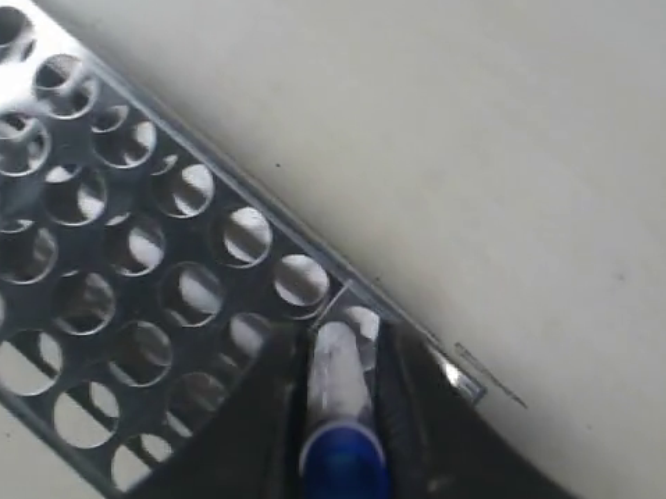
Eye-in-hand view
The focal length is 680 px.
- Estimate depth: the point at x=25, y=20. Answer in mm.
- Approximately 228 millimeters.
- Estimate depth: the point at x=408, y=213. Answer in mm.
- Approximately 313 millimeters.
- Estimate depth: the point at x=530, y=38. Answer in mm.
- Approximately 311 millimeters.
